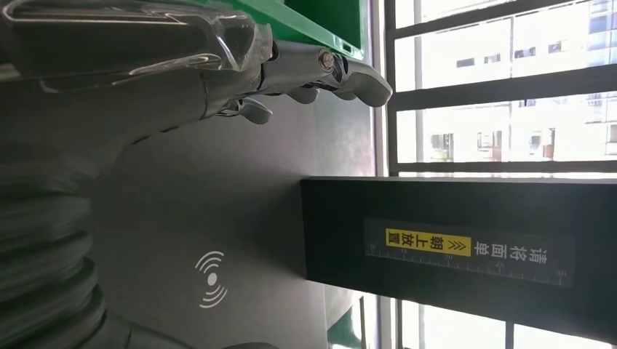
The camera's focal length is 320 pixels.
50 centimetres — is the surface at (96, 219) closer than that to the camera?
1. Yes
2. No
1
